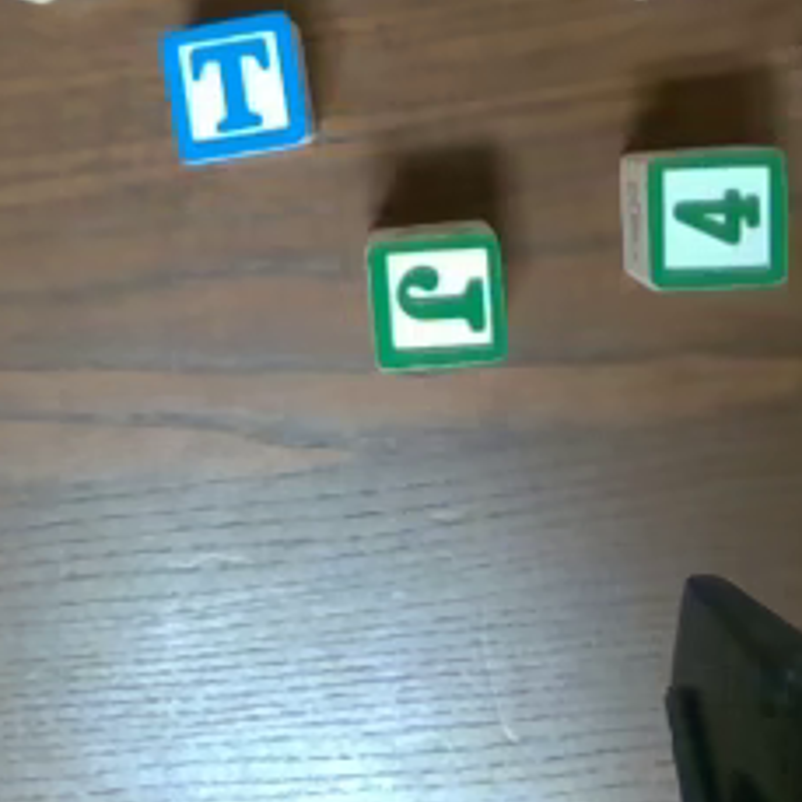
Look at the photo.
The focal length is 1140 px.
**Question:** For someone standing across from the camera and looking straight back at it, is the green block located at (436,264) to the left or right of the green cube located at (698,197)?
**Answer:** Right.

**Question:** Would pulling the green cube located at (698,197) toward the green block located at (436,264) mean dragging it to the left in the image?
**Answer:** Yes.

